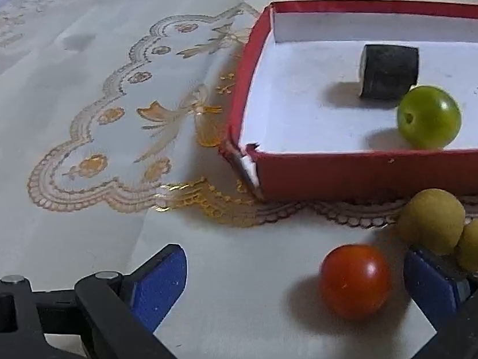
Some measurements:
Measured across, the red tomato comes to 0.027 m.
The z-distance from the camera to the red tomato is 0.140 m.
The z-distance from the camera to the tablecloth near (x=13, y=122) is 0.266 m.
